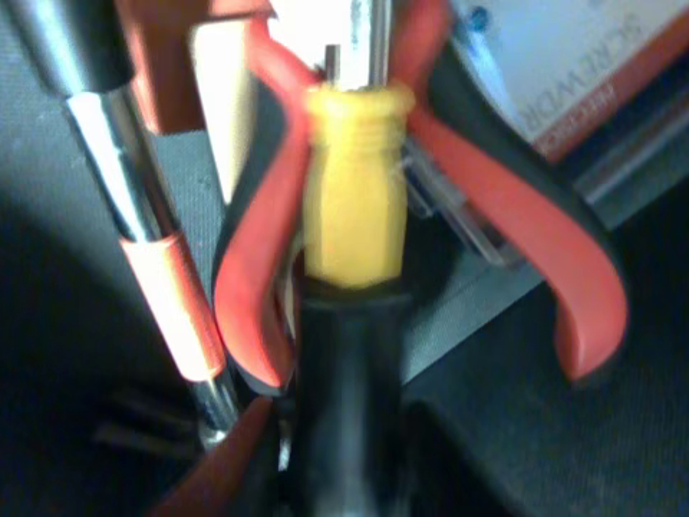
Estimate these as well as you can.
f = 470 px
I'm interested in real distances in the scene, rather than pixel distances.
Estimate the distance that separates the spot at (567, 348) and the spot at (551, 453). Roughly 0.044 meters.
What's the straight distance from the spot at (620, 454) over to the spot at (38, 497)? Roughly 0.128 meters.
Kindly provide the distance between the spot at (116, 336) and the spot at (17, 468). Roughly 0.034 meters.
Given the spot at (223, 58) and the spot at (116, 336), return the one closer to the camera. The spot at (223, 58).
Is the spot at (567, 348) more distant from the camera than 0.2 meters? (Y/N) N.
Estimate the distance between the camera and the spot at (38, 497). Roughly 0.098 meters.
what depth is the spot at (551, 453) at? Roughly 0.113 meters.
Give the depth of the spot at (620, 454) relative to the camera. Roughly 0.103 meters.
